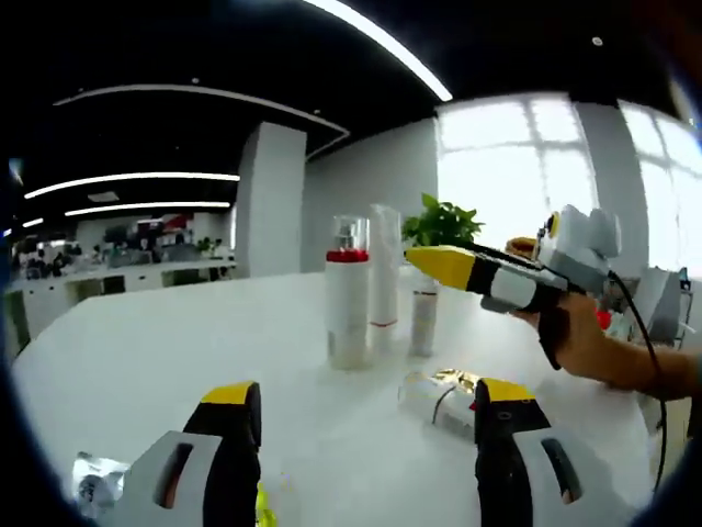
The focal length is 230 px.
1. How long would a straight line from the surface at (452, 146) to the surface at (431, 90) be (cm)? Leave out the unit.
69
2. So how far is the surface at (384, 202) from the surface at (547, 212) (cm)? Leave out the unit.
191
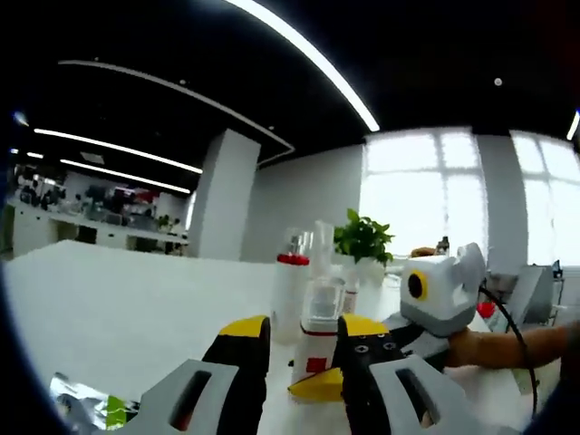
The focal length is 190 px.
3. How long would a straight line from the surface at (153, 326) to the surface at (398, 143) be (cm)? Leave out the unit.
293
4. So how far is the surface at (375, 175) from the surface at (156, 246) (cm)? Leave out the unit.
358
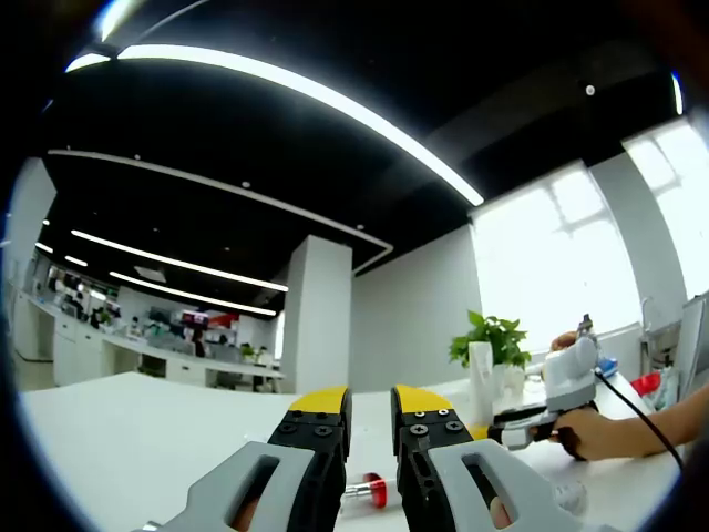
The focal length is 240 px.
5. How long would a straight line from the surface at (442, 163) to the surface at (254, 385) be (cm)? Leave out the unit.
431
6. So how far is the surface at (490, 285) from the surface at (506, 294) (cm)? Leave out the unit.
24
